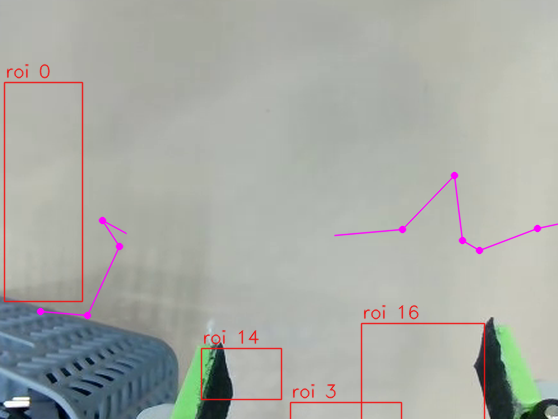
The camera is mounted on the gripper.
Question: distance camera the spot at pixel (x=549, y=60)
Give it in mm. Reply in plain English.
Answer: I'd estimate 252 millimeters.

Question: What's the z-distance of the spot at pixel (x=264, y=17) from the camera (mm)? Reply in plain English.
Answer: Maybe 286 millimeters.

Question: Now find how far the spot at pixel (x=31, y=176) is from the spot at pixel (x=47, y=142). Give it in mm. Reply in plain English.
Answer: roughly 31 millimeters

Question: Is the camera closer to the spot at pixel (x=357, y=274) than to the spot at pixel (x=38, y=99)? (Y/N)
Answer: Y

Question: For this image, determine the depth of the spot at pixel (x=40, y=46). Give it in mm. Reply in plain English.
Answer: It's roughly 321 millimeters from the lens.

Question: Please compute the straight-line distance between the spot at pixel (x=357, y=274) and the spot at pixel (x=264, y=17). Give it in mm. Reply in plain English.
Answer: ~175 millimeters

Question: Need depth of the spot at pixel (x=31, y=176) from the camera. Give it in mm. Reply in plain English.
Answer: Looks like 323 millimeters.

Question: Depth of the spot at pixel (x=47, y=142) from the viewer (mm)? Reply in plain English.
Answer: 320 millimeters, roughly.

